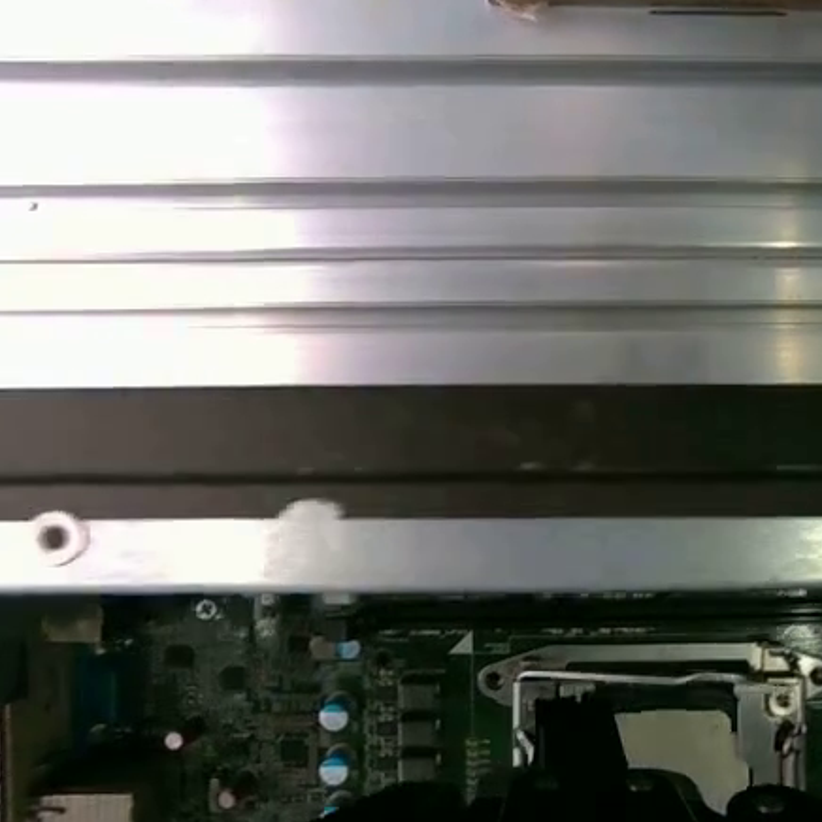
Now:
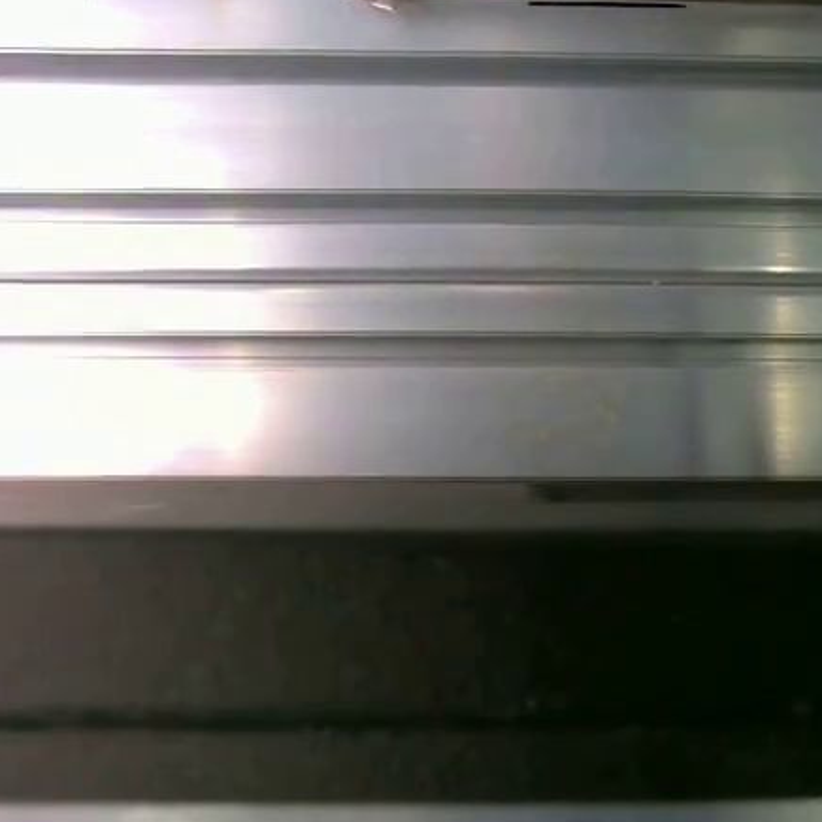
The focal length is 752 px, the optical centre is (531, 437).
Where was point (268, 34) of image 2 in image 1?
[420, 42]
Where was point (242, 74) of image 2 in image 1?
[397, 77]
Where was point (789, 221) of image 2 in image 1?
out of view
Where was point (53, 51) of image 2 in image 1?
[232, 59]
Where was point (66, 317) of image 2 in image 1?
[242, 293]
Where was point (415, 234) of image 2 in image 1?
[547, 218]
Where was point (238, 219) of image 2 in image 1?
[393, 205]
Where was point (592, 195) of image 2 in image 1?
[702, 182]
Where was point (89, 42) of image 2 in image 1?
[263, 50]
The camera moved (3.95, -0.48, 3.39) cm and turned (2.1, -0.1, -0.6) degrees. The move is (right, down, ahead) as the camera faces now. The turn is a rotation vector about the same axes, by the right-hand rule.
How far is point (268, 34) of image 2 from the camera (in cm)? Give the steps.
Match in image 1: (420, 42)
Lens distortion: small
Without the rotation = (420, 42) rotated by (-2.1, 0.1, 0.6) degrees = (427, 76)
Parallax in x = 427 - 268 = 159 px
Pixels from centre = 427 - 531 = -104 px
Depth = (focal length * move right - pixels from centre * move ahead) / parallax = (752 * 3.95 - (-104) * 3.39) / 159 = (2970.4 - (-352.56)) / 159 = 3322.96 / 159 = 20.9 cm
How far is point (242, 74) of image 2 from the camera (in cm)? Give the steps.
Match in image 1: (397, 77)
Lens distortion: small
Without the rotation = (397, 77) rotated by (-2.1, 0.1, 0.6) degrees = (404, 109)
Parallax in x = 404 - 242 = 162 px
Pixels from centre = 404 - 531 = -127 px
Depth = (focal length * move right - pixels from centre * move ahead) / parallax = (752 * 3.95 - (-127) * 3.39) / 162 = (2970.4 - (-430.53)) / 162 = 3400.93 / 162 = 21.0 cm
